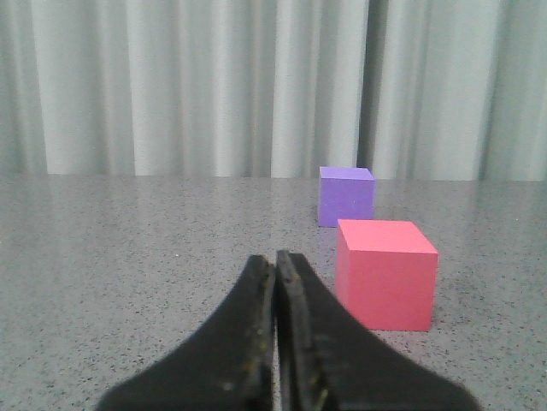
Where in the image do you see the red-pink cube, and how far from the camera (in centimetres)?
(385, 272), 28.9 cm

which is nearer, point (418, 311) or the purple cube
Point (418, 311).

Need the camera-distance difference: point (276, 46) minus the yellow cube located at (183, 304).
Not in this picture.

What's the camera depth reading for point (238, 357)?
6.4 cm.

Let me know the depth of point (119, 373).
25.2 cm.

